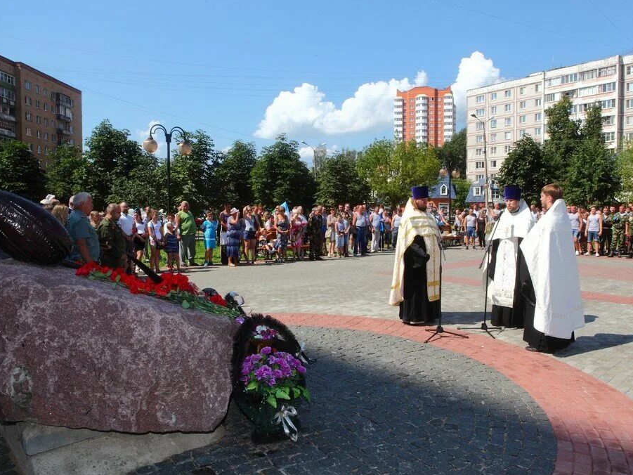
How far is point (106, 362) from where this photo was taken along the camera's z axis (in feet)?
10.9

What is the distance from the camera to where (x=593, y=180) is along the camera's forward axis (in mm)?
38549

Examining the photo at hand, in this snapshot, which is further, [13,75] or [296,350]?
[13,75]

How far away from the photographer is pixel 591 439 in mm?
3920

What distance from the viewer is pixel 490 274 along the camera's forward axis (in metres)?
7.82

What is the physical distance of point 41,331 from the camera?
10.7 ft

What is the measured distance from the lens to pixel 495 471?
341cm

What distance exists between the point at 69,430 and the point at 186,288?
129 cm

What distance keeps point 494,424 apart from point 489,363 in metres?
1.79

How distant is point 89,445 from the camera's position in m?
3.54

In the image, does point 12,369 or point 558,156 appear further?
point 558,156

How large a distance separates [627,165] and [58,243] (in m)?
51.8

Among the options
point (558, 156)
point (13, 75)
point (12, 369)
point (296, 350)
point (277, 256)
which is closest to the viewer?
point (12, 369)

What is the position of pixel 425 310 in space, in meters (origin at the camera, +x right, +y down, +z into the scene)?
(1.70, 1.15, 7.82)

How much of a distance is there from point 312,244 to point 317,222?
915 millimetres

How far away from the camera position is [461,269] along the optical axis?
15222 mm

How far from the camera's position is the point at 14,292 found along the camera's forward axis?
333 cm

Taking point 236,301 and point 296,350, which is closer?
point 296,350

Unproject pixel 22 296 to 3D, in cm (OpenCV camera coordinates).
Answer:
(-191, 39, 332)

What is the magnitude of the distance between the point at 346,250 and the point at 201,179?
16.2 m

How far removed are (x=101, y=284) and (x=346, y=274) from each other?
11016 mm

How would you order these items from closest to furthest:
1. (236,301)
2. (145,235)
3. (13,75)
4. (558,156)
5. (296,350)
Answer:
(296,350) → (236,301) → (145,235) → (558,156) → (13,75)

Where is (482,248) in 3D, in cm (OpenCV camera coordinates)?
(793, 52, 2390)
